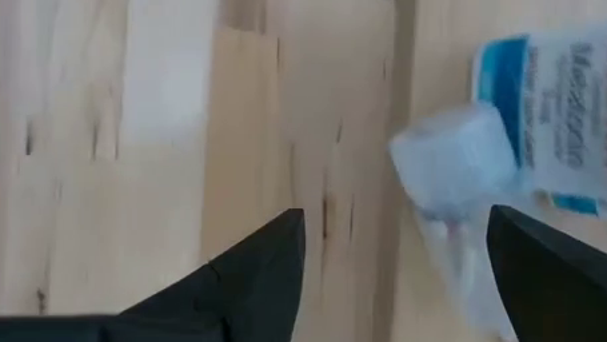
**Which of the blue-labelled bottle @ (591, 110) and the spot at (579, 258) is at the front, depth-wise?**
The spot at (579, 258)

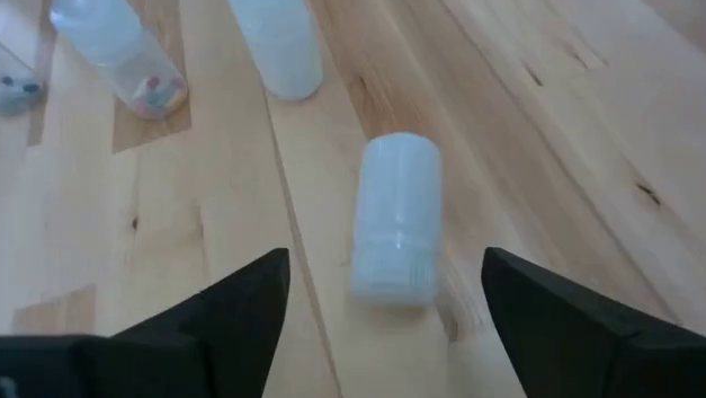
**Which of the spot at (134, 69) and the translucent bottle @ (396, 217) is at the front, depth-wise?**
The translucent bottle @ (396, 217)

